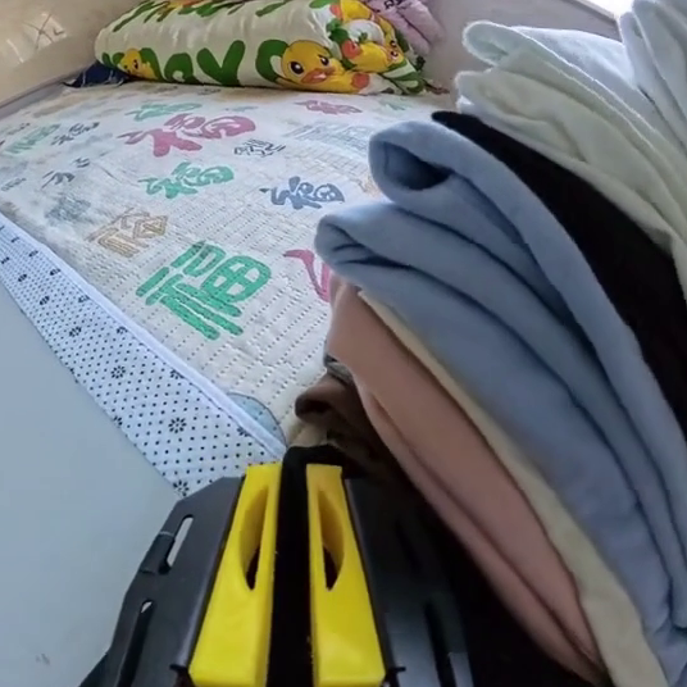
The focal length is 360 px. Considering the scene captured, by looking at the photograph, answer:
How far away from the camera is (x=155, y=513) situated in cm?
15.6

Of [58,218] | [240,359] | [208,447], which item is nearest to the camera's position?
[208,447]

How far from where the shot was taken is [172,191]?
1.275 ft

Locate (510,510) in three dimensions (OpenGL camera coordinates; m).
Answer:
(0.084, -0.074, -0.152)

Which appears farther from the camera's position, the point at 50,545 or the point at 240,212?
the point at 240,212

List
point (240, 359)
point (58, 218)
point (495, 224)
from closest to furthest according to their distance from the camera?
point (495, 224)
point (240, 359)
point (58, 218)

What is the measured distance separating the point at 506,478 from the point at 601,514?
50 mm

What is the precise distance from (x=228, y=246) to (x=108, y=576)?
0.283 meters

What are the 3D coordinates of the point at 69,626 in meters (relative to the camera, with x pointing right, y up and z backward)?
(-0.138, -0.132, -0.104)

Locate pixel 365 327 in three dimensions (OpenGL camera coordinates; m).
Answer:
(0.010, 0.007, -0.164)

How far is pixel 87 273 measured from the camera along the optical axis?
11.00 inches

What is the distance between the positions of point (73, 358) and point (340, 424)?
19.6 centimetres

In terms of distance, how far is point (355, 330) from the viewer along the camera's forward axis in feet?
0.546

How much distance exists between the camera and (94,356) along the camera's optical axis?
21.8 cm

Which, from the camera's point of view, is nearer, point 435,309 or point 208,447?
point 435,309

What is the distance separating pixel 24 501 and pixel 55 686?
0.110 metres

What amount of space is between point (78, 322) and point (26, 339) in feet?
0.162

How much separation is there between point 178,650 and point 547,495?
0.536 ft

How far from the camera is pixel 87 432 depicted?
0.180 meters

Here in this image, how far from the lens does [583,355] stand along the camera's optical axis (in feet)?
0.401

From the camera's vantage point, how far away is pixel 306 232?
13.99 inches

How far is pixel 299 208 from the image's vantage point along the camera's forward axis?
386 mm

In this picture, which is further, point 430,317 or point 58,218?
point 58,218
